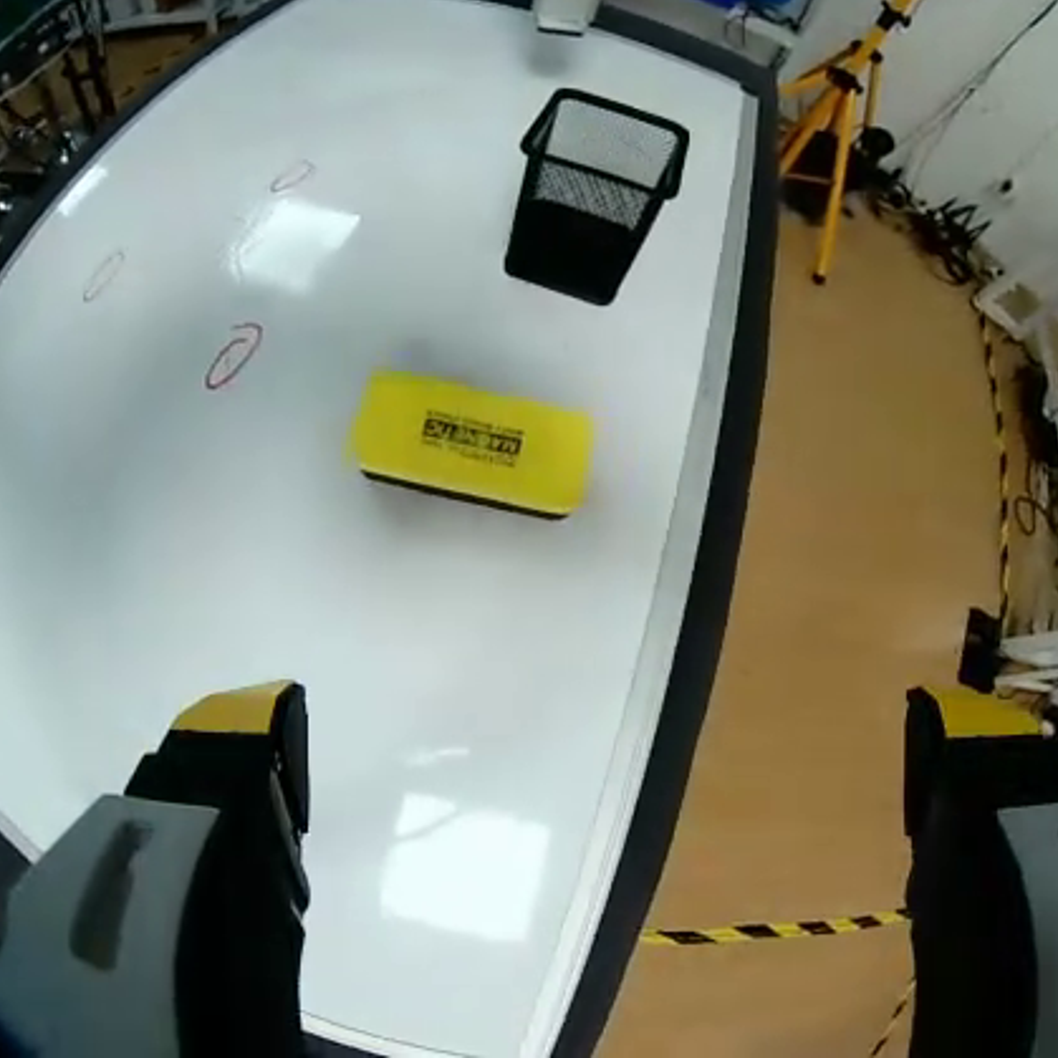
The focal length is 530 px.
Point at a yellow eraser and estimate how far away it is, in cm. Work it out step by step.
Position in the image: (427, 433)
Edges: (358, 418), (587, 470)
Span in the image = √((587 - 358)² + (470 - 418)²) = 235 px
Physical span ≈ 11.0 cm
Depth = focal length · physical span / span in the image = 530 · 11.0 / 235 = 24.8 cm
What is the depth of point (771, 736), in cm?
103.8
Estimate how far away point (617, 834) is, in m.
0.213
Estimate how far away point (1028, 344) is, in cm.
196.1
